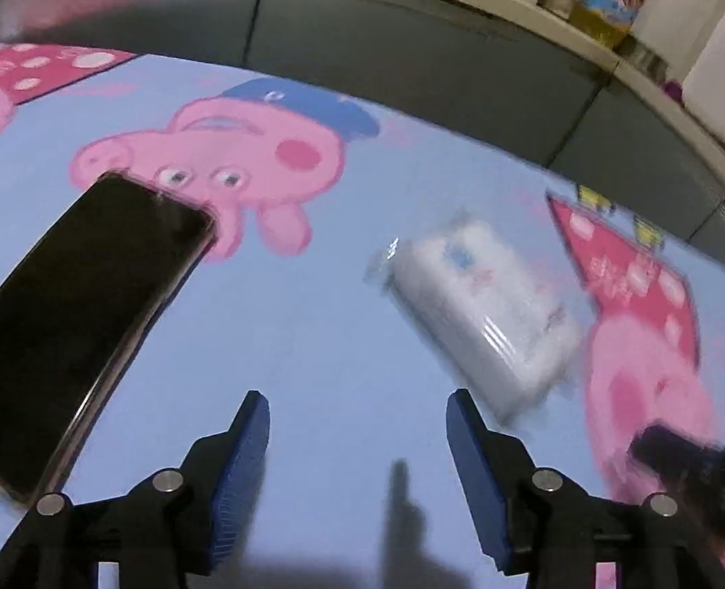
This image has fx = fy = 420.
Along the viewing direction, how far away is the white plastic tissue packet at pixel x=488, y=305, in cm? Depth: 19.3 cm.
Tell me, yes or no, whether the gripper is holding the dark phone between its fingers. No, it isn't.
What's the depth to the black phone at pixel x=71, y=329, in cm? Roughly 14.1 cm.
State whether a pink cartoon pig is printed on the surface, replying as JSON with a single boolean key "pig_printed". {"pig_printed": true}
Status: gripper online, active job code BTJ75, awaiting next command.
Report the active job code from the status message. BTJ75
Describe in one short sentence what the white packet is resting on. The white packet is on a blue surface printed with cartoon pigs.
